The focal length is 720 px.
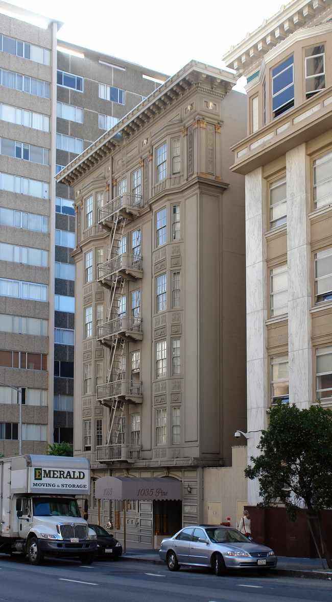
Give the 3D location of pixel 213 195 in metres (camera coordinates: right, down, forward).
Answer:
(2.32, -5.20, 35.25)

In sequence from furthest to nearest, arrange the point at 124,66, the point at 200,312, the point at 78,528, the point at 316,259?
1. the point at 124,66
2. the point at 200,312
3. the point at 316,259
4. the point at 78,528

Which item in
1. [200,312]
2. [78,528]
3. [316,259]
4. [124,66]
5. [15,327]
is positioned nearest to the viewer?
[78,528]

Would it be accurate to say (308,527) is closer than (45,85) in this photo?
Yes

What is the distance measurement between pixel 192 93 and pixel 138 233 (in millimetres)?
8068

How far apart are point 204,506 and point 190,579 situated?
1326 cm

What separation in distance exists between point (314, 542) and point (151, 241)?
19.4 meters

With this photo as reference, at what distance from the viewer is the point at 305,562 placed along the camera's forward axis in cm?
2339

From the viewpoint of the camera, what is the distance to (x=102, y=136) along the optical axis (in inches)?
1679

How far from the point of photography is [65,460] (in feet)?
78.9

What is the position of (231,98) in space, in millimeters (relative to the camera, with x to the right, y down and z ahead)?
(3370, -10424, 36906)

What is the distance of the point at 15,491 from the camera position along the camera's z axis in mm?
23906

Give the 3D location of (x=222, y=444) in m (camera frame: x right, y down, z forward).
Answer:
(2.64, 6.63, 33.28)

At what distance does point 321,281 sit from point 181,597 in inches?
588

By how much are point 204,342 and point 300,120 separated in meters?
11.3

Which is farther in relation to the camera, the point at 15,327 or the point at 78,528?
the point at 15,327

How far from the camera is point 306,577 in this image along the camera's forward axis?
19484 millimetres

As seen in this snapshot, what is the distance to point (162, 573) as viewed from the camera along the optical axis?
2153cm

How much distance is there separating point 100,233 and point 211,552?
1021 inches

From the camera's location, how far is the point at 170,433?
3438cm

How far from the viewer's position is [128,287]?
130 feet

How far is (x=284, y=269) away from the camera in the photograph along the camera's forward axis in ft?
93.5

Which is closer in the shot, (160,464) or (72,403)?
(160,464)
